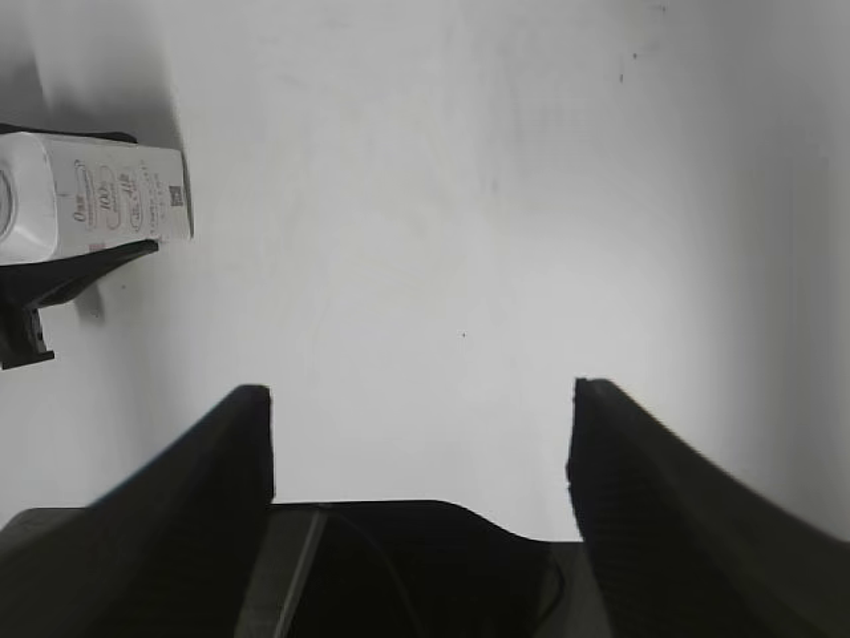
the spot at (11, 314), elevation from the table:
6 centimeters
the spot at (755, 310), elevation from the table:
0 centimeters
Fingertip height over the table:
21 centimeters
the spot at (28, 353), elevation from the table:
6 centimeters
